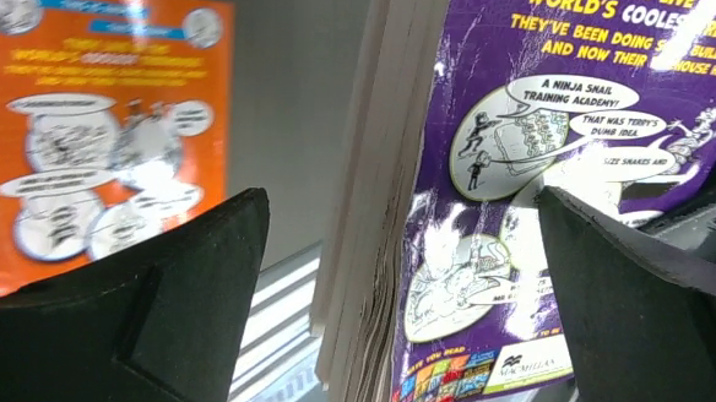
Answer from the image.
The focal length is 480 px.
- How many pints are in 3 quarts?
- 6 pints
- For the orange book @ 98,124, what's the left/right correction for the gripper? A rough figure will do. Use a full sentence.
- The horizontal offset in the image from the tool tip to the orange book @ 98,124 is 16 centimeters to the left.
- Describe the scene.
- Two dark gripper jaws reach in from the bottom corners of the view. Colourful printed covers with cartoon drawings and speech bubbles can be seen, one orange and blurry on the left and one glossy purple on the right. Between them are a plain grey area, page edges and some bright white stripes.
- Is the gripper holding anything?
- One jaw overlaps the purple book in view, but it isn't clear whether the gripper is touching or holding it.
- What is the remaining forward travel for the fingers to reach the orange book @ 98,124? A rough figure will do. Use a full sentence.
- To be level with the orange book @ 98,124, the gripper must still advance 8 centimeters.
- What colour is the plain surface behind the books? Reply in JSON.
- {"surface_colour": "grey"}
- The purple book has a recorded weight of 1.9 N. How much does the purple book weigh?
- The purple book's recorded weight is 1.9 N.
